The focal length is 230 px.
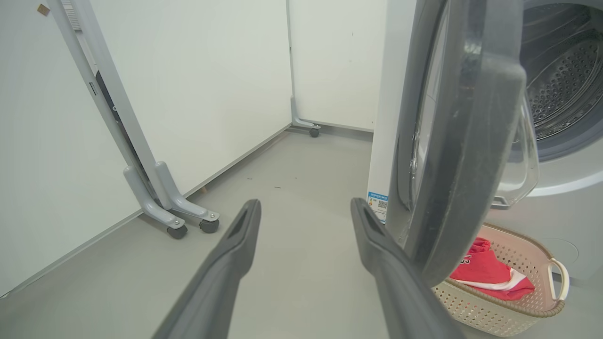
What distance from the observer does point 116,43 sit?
57.5 centimetres

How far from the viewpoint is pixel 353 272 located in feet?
1.915

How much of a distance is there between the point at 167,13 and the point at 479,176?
0.888 meters

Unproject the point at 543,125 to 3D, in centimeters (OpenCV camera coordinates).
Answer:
(49.9, -11.3, 45.2)

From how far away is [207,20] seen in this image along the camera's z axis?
0.777 m

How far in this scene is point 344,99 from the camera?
1.229 meters

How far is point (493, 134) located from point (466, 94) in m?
0.026

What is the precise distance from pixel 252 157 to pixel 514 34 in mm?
1123

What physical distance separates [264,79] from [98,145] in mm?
743

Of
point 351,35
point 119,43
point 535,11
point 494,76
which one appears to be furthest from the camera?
point 351,35

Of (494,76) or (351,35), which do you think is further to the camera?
(351,35)

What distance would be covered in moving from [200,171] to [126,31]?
50.1 cm

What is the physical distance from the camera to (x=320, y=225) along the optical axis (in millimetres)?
739

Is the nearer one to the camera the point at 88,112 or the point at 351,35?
the point at 88,112

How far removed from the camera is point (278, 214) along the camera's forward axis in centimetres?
78.9

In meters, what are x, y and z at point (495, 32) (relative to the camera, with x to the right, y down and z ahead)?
(0.093, -0.072, 0.106)

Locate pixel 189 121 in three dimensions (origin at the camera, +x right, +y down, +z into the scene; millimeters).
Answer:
(-416, -214, 824)

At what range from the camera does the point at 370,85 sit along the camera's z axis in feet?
3.676

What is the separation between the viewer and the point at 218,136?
0.961m

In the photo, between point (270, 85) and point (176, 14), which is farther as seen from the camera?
point (270, 85)

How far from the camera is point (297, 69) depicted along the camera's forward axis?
4.189 feet

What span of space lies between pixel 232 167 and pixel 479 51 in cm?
107.5

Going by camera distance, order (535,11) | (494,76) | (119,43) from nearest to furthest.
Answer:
(494,76)
(535,11)
(119,43)
